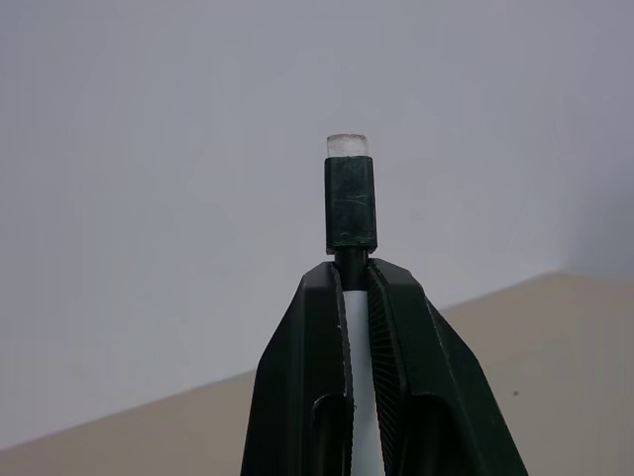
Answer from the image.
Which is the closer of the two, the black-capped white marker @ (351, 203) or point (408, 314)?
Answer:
point (408, 314)
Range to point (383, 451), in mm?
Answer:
~71 millimetres
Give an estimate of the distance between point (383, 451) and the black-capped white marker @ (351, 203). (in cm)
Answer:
~5.6 centimetres
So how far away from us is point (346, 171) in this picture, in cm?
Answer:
~10.2 centimetres
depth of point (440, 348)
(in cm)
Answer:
~6.4 centimetres
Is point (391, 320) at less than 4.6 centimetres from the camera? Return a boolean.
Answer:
false
